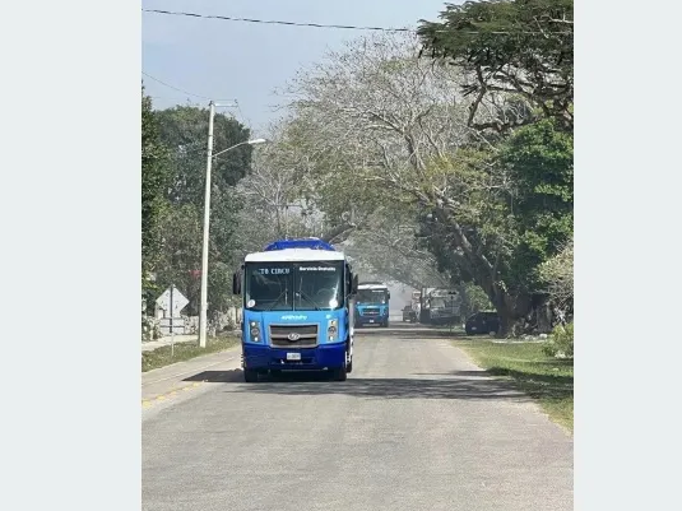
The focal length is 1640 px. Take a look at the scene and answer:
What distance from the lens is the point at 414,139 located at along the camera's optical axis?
65.0 meters

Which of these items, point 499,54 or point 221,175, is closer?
point 499,54

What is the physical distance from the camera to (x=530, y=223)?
6555 centimetres

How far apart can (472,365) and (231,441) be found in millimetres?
23309

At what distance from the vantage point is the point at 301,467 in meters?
16.8

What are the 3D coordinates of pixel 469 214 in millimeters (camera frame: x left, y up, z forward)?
(-5243, 1661, 66644)

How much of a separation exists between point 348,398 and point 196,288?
3919cm

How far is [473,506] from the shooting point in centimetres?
1354

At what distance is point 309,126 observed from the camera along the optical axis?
65164 mm

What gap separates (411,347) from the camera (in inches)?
2287

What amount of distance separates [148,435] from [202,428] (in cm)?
110

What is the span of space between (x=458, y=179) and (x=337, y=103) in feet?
19.6

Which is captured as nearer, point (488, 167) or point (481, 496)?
point (481, 496)

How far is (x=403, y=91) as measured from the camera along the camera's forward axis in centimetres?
6419

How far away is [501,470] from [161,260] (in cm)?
4249

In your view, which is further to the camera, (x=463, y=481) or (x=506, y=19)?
(x=506, y=19)

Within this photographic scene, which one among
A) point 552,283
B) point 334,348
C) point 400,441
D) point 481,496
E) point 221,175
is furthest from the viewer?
point 221,175

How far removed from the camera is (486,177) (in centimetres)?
6614

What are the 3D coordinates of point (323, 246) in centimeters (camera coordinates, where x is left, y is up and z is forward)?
(39, 19, 3535)

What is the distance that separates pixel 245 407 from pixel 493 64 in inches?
286

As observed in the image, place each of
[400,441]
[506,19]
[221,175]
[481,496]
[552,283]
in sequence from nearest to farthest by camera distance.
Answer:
[481,496] → [400,441] → [506,19] → [552,283] → [221,175]

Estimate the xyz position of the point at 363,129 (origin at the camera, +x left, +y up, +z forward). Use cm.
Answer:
(-90, 497, 6452)

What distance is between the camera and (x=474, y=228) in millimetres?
69824
